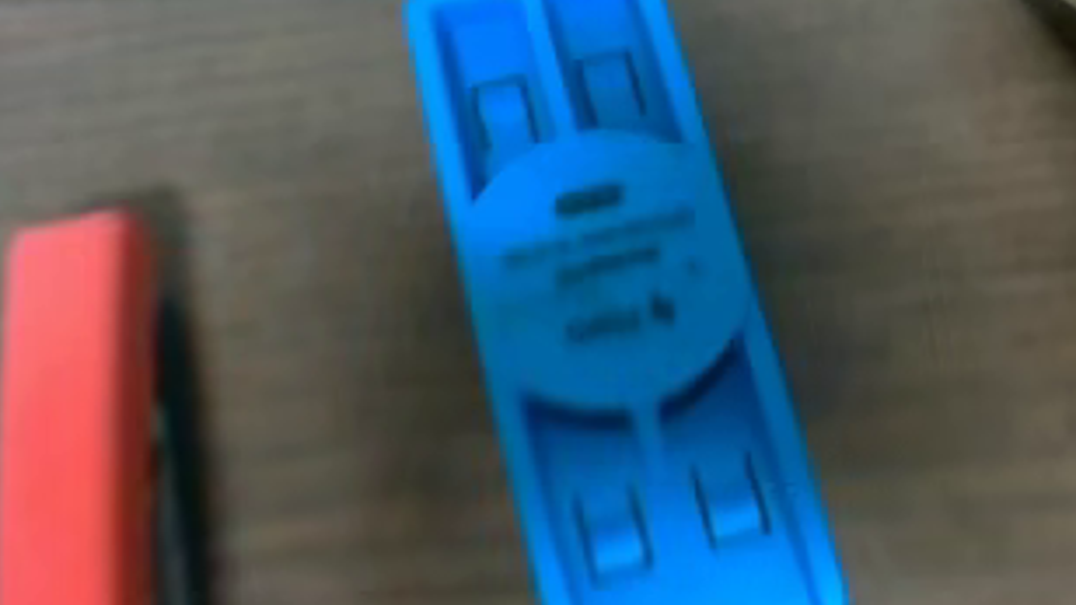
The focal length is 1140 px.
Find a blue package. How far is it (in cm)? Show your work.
Location: (651, 442)
Edge pixels: (479, 353), (748, 277)
Span in the image = √((748 - 479)² + (353 - 277)²) = 280 px
Actual span ≈ 5.0 cm
Distance = focal length × actual span / span in the image = 1140 × 5.0 / 280 = 20.4 cm
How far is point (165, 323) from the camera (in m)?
0.23
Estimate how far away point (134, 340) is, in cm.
19.8
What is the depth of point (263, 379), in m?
0.23
